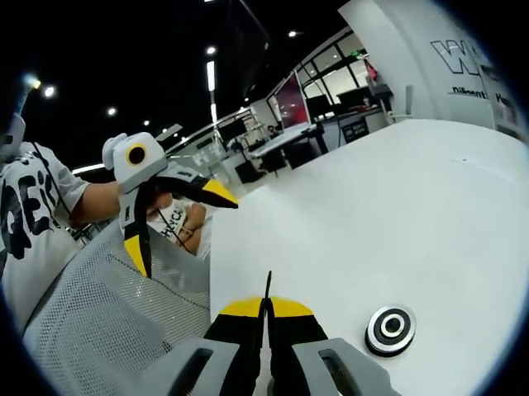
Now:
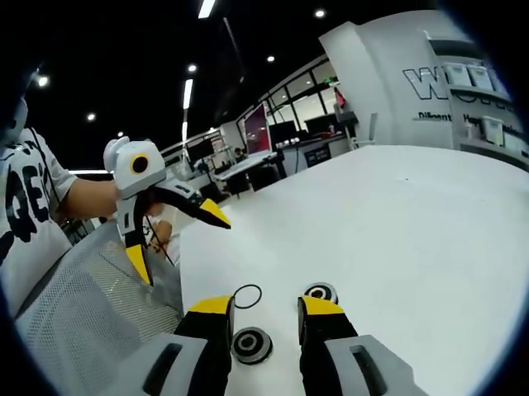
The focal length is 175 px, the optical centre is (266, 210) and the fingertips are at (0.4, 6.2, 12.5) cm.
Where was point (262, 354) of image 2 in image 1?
out of view
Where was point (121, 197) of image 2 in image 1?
[123, 192]
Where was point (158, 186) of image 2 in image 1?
[160, 176]
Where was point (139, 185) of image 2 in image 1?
[139, 176]
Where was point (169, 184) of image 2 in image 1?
[171, 171]
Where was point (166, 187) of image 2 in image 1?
[168, 175]
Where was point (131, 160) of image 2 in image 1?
[127, 153]
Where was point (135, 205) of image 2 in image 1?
[137, 197]
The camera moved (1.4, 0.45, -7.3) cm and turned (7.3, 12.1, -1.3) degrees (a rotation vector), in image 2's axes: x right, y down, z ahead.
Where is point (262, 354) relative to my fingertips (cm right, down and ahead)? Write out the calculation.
Match in image 1: out of view, so can't triangulate
Depth ≈ 12.1 cm
Right of the camera ≈ -0.3 cm
Down from the camera ≈ 13.4 cm
From the fingertips = (right, down, depth) − fingertips = (-0.3, 13.4, 12.1) − (0.4, 6.2, 12.5) = (-0.7, 7.2, -0.4) cm
Between the fingers? no
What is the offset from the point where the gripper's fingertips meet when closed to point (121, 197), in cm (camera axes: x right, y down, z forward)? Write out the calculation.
Match in image 1: (123, 192)
Lens distortion: noticeable, but triangulation still works here
Corrected for the turn = (123, 192) rotated by (-7.3, -12.1, 1.3) degrees = (49, 208)
Parallax in x = 49 − 121 = -72 px
Pixels from centre = 49 − 266 = -217 px
Depth = (focal length × move right − pixels from centre × move ahead) ÷ parallax = (175 × 1.4 − (-217) × (-7.3)) ÷ (-72) = (245 − 1584.1) ÷ (-72) = -1339.1 ÷ (-72) = 18.6 cm
Right of the camera ≈ -20.6 cm
Down from the camera ≈ -1.8 cm
From the fingertips = (right, down, depth) − fingertips = (-20.6, -1.8, 18.6) − (0.4, 6.2, 12.5) = (-21.0, -8.0, 6.1) cm
Between the fingers? no
